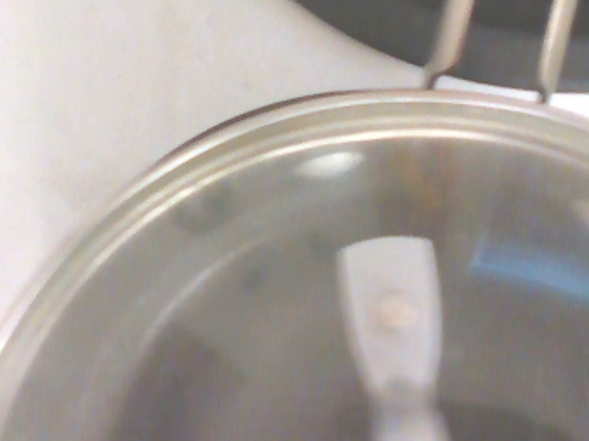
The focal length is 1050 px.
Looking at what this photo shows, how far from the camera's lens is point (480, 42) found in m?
0.28

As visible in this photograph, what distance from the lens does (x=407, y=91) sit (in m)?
0.20

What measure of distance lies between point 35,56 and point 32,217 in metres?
0.04

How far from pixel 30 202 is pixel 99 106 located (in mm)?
32

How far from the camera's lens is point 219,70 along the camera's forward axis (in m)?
0.28

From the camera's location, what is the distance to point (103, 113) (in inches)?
11.13

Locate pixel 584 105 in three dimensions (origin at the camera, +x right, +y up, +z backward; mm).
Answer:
(75, 30, -281)

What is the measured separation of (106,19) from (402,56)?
82 mm

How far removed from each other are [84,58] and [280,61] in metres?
0.05

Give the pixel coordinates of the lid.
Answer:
(219, 301)

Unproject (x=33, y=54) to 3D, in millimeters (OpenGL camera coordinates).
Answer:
(-72, 46, -285)

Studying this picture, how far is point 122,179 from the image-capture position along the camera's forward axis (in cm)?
28.0

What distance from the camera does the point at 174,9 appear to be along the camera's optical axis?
28.7 centimetres

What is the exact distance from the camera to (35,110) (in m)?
0.28

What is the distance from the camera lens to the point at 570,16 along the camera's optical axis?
276 mm
